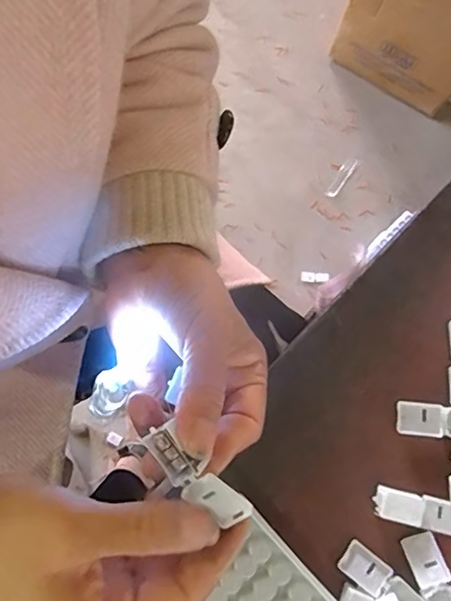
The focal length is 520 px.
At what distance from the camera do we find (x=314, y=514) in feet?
1.101

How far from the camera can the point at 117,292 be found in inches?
10.77

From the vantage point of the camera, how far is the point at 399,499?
33.4cm

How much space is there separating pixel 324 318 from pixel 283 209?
819 millimetres

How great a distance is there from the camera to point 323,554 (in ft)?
1.090

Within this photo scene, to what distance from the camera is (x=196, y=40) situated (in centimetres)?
34.0

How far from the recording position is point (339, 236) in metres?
1.134

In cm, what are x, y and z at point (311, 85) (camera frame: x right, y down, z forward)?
(19.3, -48.8, 119.1)

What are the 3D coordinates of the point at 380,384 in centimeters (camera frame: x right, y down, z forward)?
(9.9, 5.4, 34.8)

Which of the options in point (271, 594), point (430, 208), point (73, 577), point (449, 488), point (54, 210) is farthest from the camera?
point (430, 208)

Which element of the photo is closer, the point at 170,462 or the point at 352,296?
the point at 170,462

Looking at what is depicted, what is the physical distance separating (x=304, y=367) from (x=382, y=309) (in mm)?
65

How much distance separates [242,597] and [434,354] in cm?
19.1

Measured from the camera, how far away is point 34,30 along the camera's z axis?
0.666 feet

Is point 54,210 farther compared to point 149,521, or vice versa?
point 54,210

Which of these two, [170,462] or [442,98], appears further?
[442,98]

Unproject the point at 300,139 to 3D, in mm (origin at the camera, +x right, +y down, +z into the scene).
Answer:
(166, -359, 1174)

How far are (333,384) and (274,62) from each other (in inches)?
41.63

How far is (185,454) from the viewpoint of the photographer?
0.747 feet

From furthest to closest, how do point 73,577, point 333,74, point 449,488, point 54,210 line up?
point 333,74, point 449,488, point 54,210, point 73,577

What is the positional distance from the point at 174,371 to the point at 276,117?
1.032 m

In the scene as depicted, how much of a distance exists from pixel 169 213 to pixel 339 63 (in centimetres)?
106.2

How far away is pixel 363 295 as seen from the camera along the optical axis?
356 millimetres
